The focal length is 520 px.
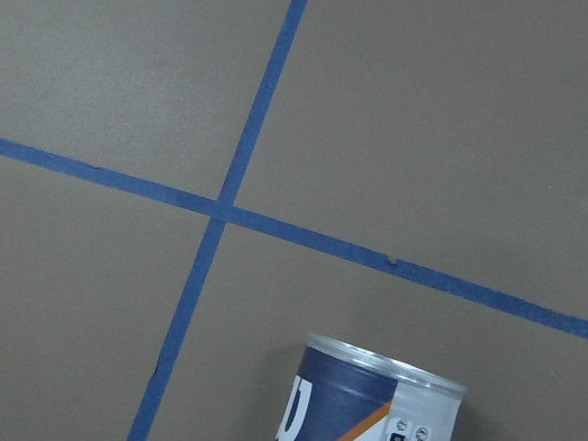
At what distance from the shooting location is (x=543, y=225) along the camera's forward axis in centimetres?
29.2

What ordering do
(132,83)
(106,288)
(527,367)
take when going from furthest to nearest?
(132,83)
(106,288)
(527,367)

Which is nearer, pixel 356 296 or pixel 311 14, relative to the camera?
pixel 356 296

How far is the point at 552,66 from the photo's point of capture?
311 mm

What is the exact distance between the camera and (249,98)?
1.057ft

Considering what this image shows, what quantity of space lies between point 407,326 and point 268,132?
0.459ft

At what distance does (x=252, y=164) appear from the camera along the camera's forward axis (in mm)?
313

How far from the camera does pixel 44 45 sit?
0.34m

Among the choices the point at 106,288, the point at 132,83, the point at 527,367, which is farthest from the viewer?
the point at 132,83

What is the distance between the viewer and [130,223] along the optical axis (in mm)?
311

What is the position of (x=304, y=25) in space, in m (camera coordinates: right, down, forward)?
(0.006, -0.124, 0.330)

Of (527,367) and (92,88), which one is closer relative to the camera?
(527,367)

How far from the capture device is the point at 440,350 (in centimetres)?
28.2

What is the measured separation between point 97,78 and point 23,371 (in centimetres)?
17.8

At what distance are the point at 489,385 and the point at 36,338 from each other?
25.1 centimetres

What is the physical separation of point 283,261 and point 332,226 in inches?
1.35

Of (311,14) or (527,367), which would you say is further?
(311,14)

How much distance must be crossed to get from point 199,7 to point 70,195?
5.66 inches

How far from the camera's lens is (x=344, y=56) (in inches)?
12.72

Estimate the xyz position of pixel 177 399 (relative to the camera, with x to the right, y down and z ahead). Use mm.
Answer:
(-63, 97, 288)

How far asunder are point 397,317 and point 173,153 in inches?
6.42

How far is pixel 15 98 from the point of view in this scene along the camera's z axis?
33.3 centimetres

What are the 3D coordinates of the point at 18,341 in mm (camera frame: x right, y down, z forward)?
(-154, 68, 301)
